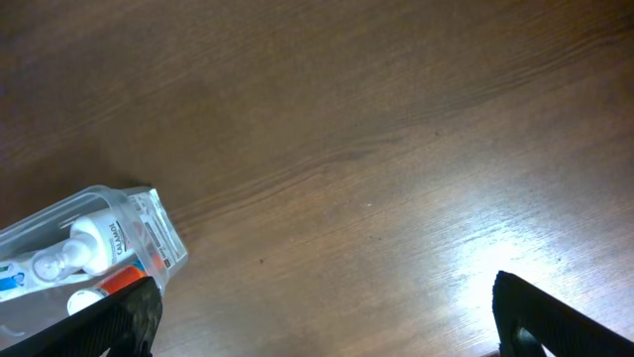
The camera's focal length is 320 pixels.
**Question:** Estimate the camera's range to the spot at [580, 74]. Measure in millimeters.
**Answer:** Close to 378 mm.

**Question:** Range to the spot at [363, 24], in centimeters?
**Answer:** Maybe 37.9 cm.

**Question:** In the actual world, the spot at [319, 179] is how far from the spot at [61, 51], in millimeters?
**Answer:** The distance is about 357 mm.

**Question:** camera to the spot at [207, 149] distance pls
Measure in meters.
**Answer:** Approximately 0.401 m.

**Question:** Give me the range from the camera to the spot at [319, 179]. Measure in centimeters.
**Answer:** It's 40.1 cm away.

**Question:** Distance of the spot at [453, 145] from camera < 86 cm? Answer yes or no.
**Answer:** Yes.

